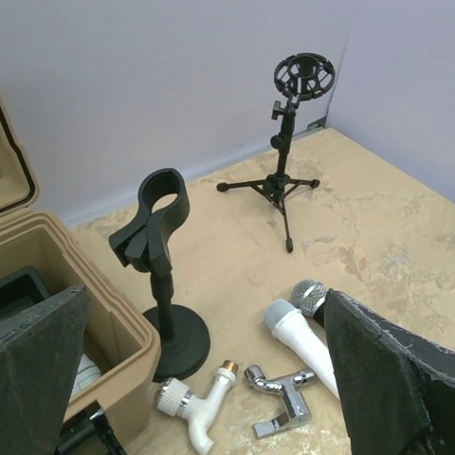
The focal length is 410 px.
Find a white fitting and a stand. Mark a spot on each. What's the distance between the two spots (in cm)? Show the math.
White fitting: pixel (179, 403), depth ≈ 45.4 cm
Stand: pixel (304, 70), depth ≈ 65.4 cm
Offset across the image ≈ 48.4 cm
Depth offset = 65.4 - 45.4 = 20.0 cm
Total distance = √(offset across the image² + depth offset²) = √(48.4² + 20.0²) = 52.4 cm
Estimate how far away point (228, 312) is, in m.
0.579
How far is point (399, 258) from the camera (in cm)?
67.2
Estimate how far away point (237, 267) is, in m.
0.641
